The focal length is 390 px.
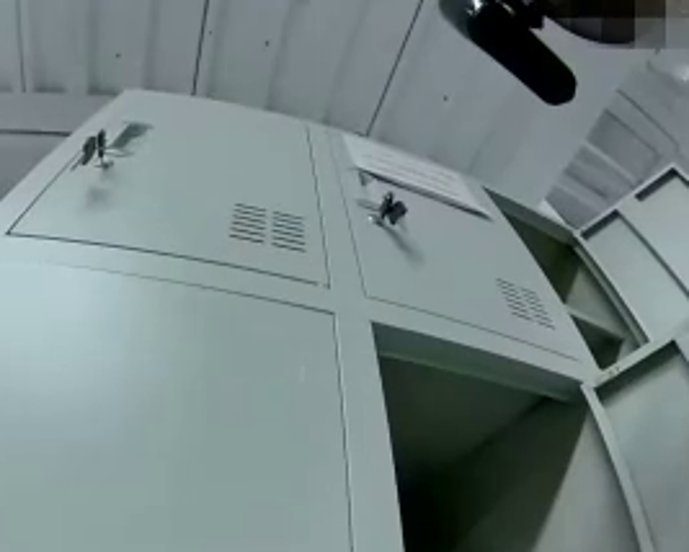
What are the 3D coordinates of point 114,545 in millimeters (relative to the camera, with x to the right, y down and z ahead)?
(-96, 110, 117)

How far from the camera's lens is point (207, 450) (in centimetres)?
17.3

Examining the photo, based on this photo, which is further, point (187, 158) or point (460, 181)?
point (460, 181)

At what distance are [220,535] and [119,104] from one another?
2.011ft

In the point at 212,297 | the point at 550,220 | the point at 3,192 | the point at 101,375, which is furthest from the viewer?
the point at 3,192

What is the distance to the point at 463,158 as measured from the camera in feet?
6.25

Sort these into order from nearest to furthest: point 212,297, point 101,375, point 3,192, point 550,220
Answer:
point 101,375
point 212,297
point 550,220
point 3,192

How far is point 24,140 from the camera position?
4.294 feet

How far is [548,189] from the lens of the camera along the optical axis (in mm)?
1742

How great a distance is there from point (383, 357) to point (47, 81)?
192.5 cm

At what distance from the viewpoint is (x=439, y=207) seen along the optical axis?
570 mm

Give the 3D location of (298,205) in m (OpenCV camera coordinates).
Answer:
(-0.046, -0.074, 0.420)

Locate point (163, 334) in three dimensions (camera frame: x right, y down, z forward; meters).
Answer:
(-0.111, 0.031, 0.224)

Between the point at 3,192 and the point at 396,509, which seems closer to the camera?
the point at 396,509

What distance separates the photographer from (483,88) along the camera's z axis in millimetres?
1732

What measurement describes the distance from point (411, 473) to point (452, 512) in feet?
0.28

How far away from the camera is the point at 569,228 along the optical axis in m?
0.82

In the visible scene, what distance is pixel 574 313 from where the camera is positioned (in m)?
0.66

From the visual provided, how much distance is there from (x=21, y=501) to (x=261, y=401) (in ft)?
0.46

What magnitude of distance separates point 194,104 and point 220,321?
49.2 cm

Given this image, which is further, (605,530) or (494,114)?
(494,114)

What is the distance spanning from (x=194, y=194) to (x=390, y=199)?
0.20 m

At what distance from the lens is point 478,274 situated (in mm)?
454
